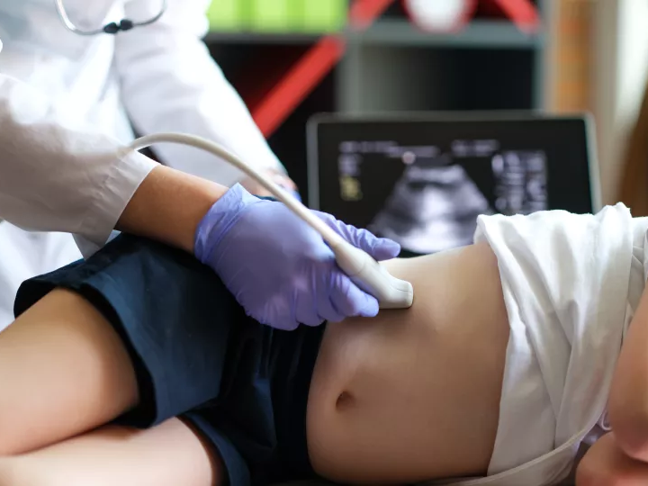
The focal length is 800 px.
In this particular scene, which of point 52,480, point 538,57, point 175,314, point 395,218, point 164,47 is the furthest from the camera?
point 538,57

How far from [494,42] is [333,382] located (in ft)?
6.31

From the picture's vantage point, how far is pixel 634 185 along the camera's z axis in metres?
2.29

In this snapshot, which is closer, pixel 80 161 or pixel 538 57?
pixel 80 161

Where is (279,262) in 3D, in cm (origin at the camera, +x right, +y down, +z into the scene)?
(-4, 2, 74)

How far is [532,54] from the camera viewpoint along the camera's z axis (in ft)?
8.42

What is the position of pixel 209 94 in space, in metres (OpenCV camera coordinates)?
(-0.18, -0.23, 1.23)

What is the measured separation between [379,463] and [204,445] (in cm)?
17

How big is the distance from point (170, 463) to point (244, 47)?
187 cm

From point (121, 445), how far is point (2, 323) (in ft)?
1.54

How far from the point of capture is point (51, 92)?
107cm

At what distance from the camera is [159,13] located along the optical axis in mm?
1048

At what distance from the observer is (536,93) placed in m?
2.56

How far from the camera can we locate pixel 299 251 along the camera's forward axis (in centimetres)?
74

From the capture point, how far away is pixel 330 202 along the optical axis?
1674 millimetres

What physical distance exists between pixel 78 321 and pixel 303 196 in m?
1.71

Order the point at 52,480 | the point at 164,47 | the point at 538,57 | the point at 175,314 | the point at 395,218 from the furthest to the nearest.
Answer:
the point at 538,57 > the point at 395,218 > the point at 164,47 > the point at 175,314 > the point at 52,480

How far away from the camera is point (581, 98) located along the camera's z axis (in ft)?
8.99

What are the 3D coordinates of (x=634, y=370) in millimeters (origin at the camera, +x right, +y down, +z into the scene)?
(257, 106, 678)

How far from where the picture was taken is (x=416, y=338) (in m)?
0.80

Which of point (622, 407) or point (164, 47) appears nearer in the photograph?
point (622, 407)

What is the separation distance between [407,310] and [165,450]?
275 mm

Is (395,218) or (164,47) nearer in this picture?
(164,47)
